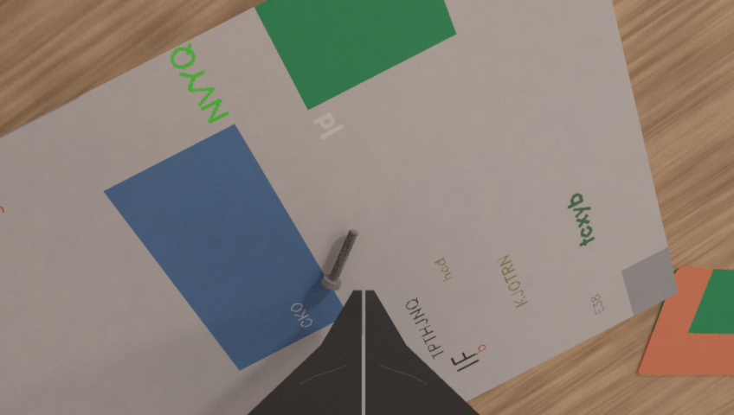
1. Estimate the left/right move needed to align the gripper with the bolt at pixel (340, 262). No need to be exact. Spell it out.
seven millimetres left
2. I need to know whether the book at pixel (299, 148) is less than 90 millimetres from the hand's fingertips. Return a boolean.
true
3. By how much, and which way, is the surface at (312, 175) off to the side of the gripper? No need to be exact. Spell it out.
fourteen millimetres left
4. How far are the tips of the gripper jaws from the surface at (283, 15)? No need to be exact. Spell it out.
eighty-one millimetres
5. Tell me the along-axis distance from the gripper's tips to the bolt at pixel (340, 262). No need to be exact. Spell it out.
six millimetres
6. Should the arm shift up or down, in the image from its camera, to be aimed at the bolt at pixel (340, 262)?
up
7. Looking down the gripper's axis, how far ahead of the tips is the surface at (647, 328)? No need to be exact. Spell it out.
forty-six millimetres
